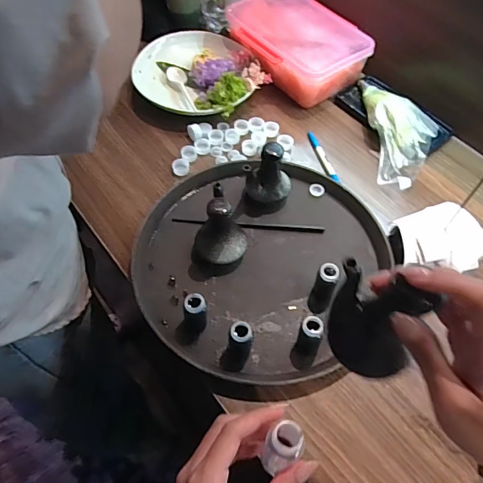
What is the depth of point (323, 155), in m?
0.70
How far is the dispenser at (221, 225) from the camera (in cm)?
55.6
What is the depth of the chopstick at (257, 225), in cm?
63.2
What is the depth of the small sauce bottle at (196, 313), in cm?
51.7
